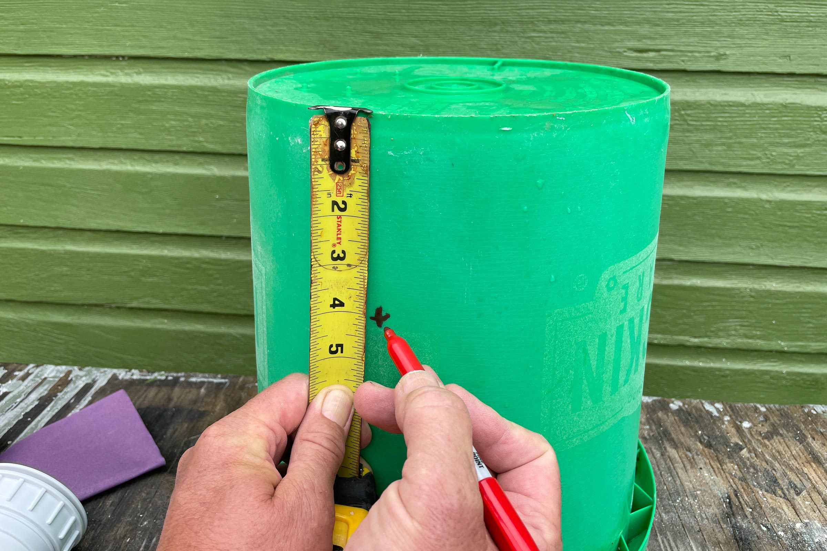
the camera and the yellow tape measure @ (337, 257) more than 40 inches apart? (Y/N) N
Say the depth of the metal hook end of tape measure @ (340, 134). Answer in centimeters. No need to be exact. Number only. 44
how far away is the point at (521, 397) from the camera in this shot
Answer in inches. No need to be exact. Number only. 19
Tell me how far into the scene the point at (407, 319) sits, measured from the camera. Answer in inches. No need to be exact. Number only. 18
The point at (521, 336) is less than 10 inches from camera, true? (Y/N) N
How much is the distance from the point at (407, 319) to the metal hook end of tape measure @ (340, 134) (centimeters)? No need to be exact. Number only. 11
